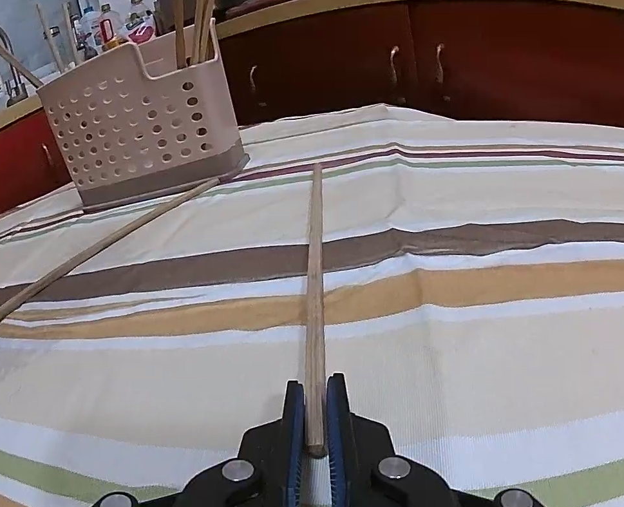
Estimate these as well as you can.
measured depth of the spot at (138, 432) = 126 millimetres
measured depth of the spot at (155, 32) = 1123 millimetres
measured depth of the spot at (136, 187) = 346 millimetres
measured depth of the spot at (55, 20) = 1180 millimetres
measured depth of the spot at (21, 426) = 133 millimetres
